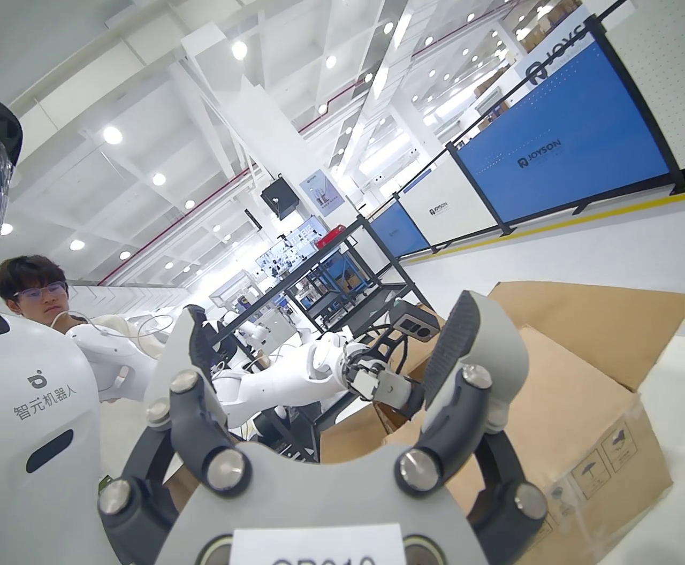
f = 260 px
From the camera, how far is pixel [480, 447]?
3.1 in
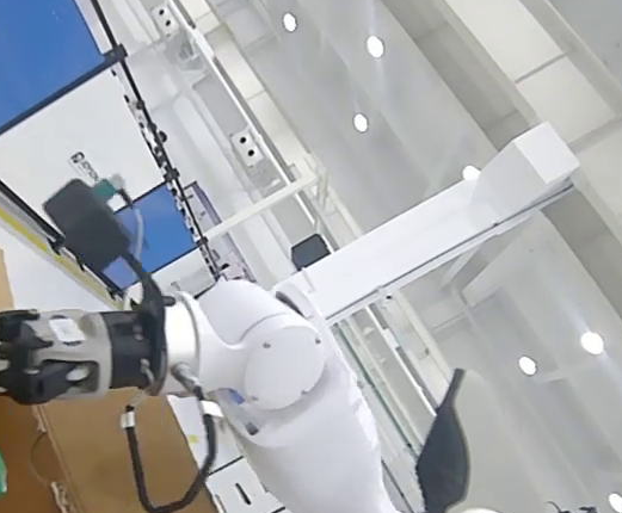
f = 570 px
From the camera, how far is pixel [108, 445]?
19.2 in
